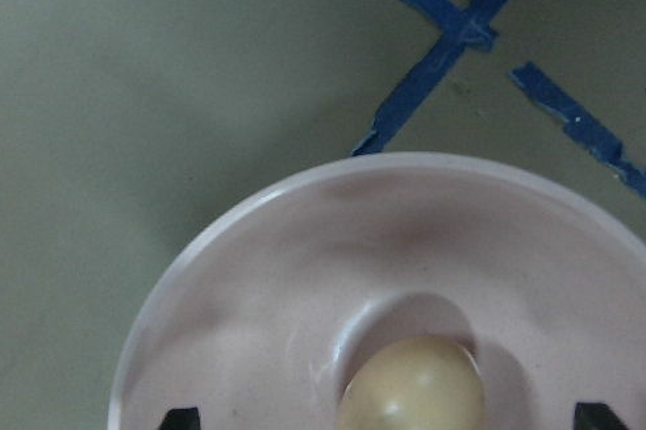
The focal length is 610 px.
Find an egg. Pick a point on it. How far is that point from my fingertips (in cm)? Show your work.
Where the fingertips would meet: at (382, 422), depth: about 16.0 cm
Egg: at (412, 405), depth: about 17.8 cm
Ahead = object depth - fingertip depth = 17.8 - 16.0 = 1.8 cm
Right of the fingertips: about 1.0 cm
Down from the fingertips: about 0.2 cm
Total distance = sqrt(ahead^2 + right^2 + down^2) = sqrt(1.8^2 + 1.0^2 + 0.2^2) = 2.1 cm
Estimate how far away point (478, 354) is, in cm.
20.7
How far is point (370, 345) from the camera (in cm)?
20.8
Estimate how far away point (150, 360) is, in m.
0.153
